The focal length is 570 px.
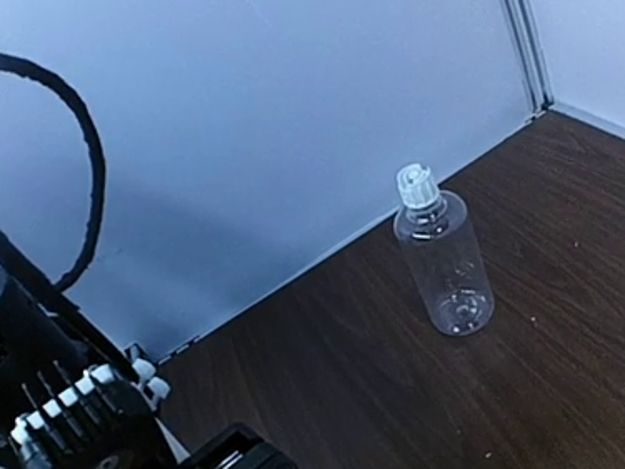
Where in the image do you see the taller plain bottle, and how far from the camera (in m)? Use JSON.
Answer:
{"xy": [444, 267], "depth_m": 0.500}

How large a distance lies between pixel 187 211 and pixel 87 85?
0.203m

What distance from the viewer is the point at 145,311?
0.741m

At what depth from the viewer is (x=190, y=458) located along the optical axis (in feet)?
0.637

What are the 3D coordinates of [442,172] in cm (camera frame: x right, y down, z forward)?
(19.7, -9.3, 83.9)

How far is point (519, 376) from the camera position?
0.491 metres

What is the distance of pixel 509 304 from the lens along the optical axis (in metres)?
0.559

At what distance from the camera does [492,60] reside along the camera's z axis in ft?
2.603

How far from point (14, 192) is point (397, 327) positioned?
47.0 cm

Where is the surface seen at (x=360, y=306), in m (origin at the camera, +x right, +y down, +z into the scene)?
(0.056, 0.082, 0.649)

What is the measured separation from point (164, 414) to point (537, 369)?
0.426 metres

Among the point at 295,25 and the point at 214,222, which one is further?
the point at 214,222

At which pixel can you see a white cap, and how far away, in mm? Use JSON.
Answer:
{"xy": [415, 187], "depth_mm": 468}

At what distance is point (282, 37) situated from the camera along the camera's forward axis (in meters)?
0.660

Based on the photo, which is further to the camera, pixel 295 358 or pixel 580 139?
pixel 580 139

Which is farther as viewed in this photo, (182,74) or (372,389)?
(182,74)

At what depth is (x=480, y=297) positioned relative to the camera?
0.537 metres

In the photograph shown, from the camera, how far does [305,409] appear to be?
567 mm

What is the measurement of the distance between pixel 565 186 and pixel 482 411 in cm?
32.0
